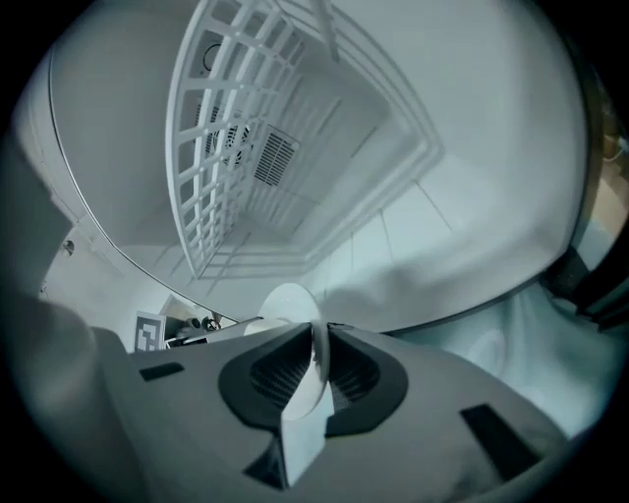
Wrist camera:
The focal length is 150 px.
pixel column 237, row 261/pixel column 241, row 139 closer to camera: pixel column 241, row 139
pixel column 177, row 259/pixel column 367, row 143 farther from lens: pixel column 177, row 259
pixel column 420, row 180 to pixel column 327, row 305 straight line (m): 0.210
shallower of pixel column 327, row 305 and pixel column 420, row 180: pixel column 420, row 180
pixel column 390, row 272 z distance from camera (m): 0.142
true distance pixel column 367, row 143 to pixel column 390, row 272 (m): 0.177
